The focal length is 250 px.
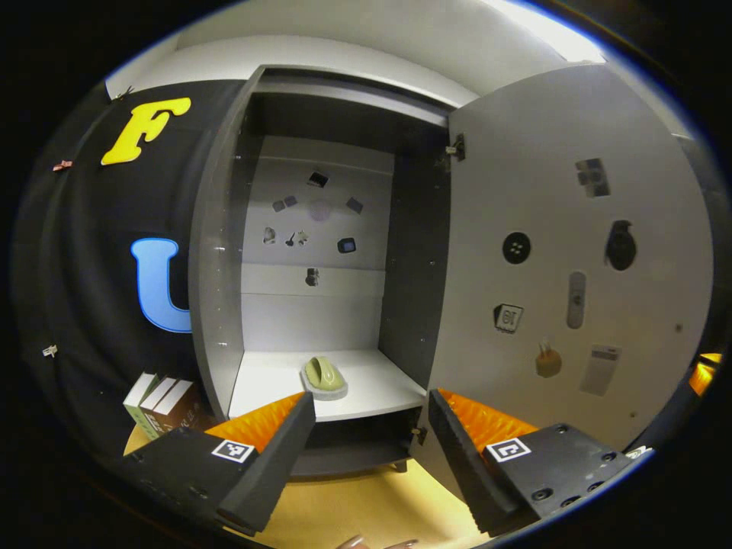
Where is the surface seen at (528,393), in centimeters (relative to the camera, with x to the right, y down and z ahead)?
(18.6, 15.2, 20.2)

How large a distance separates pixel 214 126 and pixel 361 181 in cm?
54.5

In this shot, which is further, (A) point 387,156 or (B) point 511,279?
(A) point 387,156

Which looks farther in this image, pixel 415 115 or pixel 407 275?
pixel 407 275

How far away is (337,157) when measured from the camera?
1.941ft

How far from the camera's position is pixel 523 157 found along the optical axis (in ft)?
0.75

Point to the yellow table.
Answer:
(357, 508)

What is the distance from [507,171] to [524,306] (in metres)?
0.20

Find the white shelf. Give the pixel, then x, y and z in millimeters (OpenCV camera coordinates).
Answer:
[379,390], at (26, 260, 435)

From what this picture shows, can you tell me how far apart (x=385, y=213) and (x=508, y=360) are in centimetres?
53.3

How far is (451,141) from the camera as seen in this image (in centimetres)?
36.5

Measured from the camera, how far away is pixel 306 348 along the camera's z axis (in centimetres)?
60.8

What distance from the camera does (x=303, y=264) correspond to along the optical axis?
0.60 meters

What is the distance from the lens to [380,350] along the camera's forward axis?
66.7cm

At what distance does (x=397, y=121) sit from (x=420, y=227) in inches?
10.09

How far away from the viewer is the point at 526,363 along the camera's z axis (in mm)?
218

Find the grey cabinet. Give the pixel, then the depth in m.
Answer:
(219, 252), 0.323 m

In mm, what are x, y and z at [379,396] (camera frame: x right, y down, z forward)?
(24, 261, 410)

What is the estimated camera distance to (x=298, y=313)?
599 millimetres

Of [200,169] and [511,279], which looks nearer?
[511,279]
